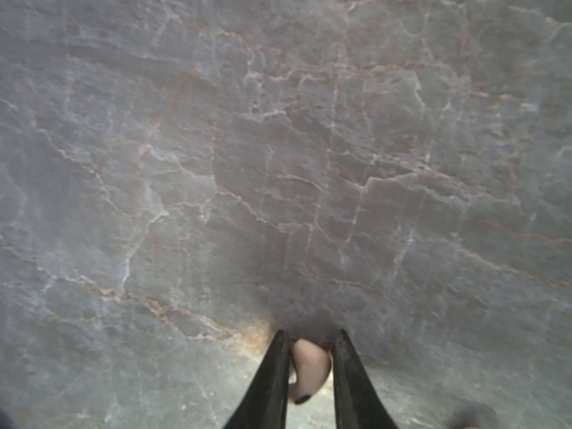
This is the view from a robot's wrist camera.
Query: From the camera, how far is the surface at (x=531, y=245)?
Result: 3.1 inches
Query: At what distance from the camera does the surface at (x=228, y=393) appear?
Result: 4.3 inches
Query: Depth to the surface at (x=111, y=285), please.
Result: 4.5 inches
